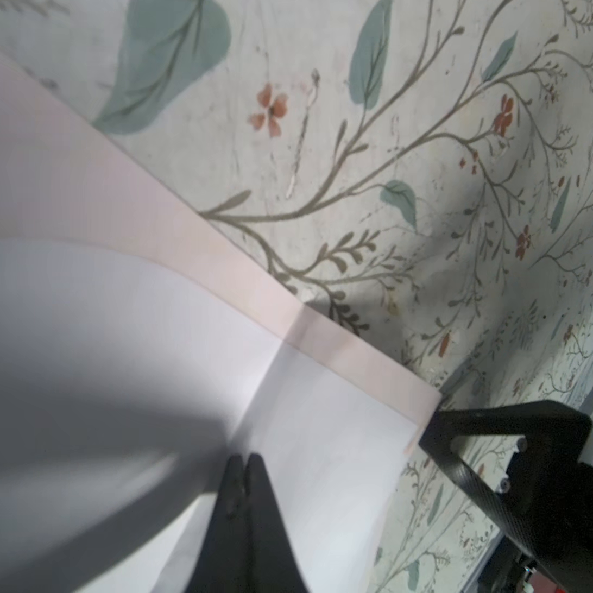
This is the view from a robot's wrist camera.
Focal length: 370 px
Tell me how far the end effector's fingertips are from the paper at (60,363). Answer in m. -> 0.05m.
